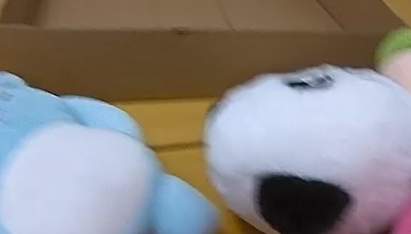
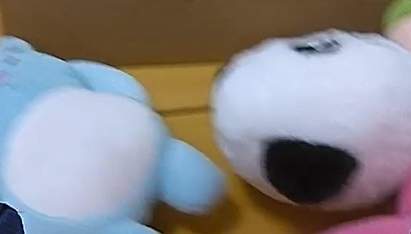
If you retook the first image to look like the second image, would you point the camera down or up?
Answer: Down
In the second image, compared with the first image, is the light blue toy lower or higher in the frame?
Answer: Higher
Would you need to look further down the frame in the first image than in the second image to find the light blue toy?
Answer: Yes
